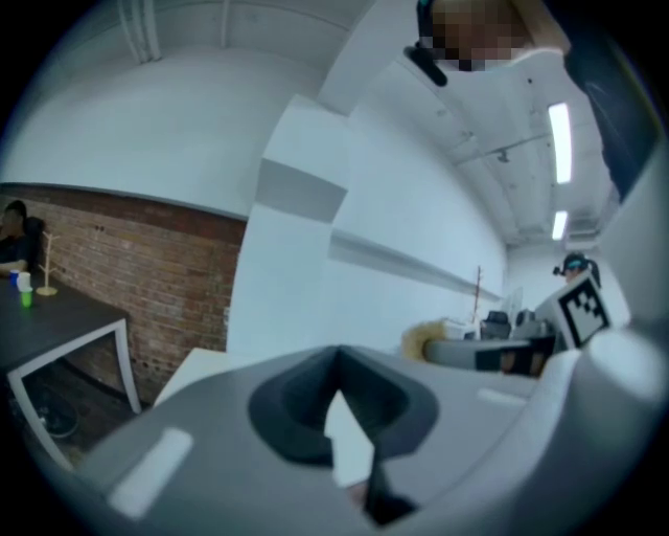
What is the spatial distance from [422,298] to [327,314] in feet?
3.205

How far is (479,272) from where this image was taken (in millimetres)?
1616

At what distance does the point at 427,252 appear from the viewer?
1181mm

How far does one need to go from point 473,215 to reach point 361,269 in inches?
78.31

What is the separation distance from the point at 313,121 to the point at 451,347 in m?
0.949

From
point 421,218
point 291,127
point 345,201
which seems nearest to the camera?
point 291,127

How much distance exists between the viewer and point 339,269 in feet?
3.344

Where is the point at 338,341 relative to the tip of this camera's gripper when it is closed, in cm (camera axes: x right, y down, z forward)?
(0.9, 45.0, 89.2)

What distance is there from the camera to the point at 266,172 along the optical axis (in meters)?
0.561

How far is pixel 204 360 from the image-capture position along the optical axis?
0.464 metres

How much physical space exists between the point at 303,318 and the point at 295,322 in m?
0.045

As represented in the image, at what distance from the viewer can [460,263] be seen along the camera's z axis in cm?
145.5

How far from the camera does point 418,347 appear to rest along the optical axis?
0.465 ft

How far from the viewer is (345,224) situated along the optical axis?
87.1 centimetres

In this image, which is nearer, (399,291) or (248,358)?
(248,358)

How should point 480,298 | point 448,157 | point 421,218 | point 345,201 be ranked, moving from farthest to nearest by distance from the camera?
point 480,298 → point 448,157 → point 421,218 → point 345,201

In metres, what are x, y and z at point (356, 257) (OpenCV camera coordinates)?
(0.148, -0.072, 1.079)

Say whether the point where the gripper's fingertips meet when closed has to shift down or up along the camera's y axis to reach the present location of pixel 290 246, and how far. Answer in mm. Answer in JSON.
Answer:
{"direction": "up", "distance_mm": 151}

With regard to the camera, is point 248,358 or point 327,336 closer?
point 248,358

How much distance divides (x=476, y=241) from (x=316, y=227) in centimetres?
222.7

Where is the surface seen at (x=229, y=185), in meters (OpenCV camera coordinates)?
(-0.521, -0.400, 0.634)

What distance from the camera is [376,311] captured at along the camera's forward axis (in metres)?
1.144

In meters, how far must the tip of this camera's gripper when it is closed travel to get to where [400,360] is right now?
0.044

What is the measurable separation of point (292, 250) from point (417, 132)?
1.878 meters

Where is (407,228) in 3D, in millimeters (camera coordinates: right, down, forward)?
(530, -286, 1087)

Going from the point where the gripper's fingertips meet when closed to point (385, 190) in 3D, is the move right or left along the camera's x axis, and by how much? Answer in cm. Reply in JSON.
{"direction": "right", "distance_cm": 34.1}
